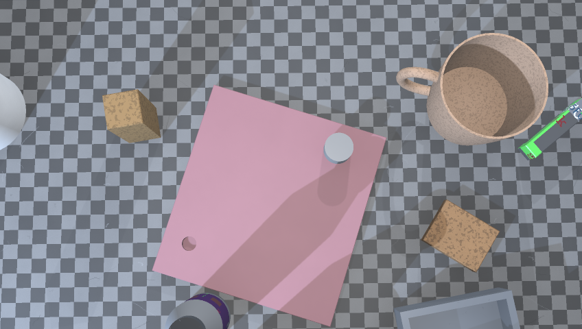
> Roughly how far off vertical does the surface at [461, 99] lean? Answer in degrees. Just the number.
90
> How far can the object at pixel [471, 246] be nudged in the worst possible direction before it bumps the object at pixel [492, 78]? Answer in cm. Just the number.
6
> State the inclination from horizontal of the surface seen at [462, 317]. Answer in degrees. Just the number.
0
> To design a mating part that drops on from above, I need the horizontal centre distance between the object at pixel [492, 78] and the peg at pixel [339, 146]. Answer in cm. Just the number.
14
